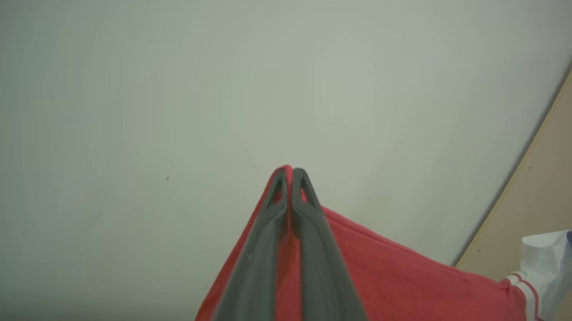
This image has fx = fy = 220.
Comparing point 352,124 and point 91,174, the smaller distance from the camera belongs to point 91,174.
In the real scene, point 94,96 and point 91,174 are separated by 13.5 centimetres, point to point.
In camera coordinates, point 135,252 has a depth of 44.2 centimetres.
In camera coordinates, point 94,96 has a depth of 34.1 centimetres.
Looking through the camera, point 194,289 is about 53.1 centimetres away.
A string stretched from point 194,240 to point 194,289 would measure 14.0 centimetres.
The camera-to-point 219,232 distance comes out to 51.9 centimetres.
